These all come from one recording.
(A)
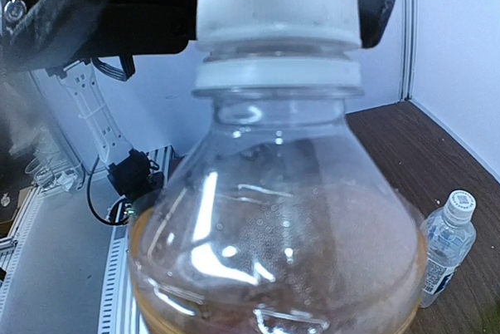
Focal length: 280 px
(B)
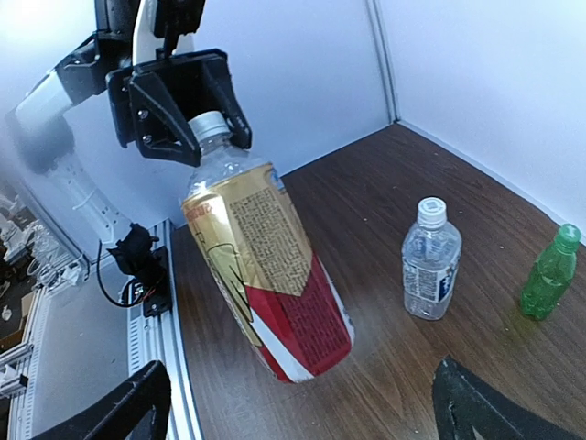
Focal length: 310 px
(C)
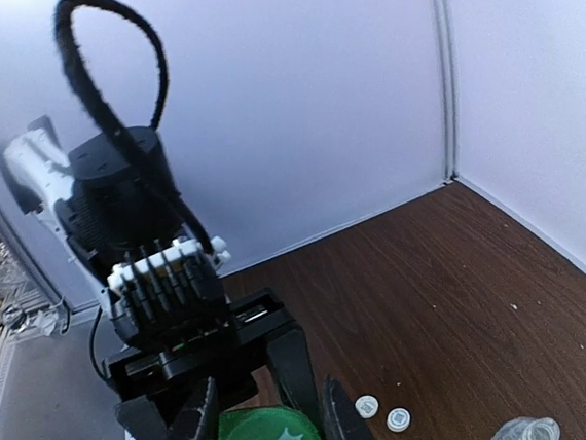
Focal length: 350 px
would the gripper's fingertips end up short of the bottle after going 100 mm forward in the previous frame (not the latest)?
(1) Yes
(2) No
(1) Yes
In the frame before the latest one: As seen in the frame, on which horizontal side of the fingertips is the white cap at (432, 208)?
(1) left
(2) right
(2) right
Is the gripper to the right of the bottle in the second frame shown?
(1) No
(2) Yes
(1) No
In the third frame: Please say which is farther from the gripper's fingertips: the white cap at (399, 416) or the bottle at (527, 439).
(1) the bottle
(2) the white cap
(2) the white cap
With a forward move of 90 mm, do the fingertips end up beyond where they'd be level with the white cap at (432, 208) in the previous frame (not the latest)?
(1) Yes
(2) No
(2) No
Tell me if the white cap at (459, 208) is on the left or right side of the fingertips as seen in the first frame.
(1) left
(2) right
(2) right
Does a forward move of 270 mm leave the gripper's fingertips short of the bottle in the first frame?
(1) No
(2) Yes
(1) No
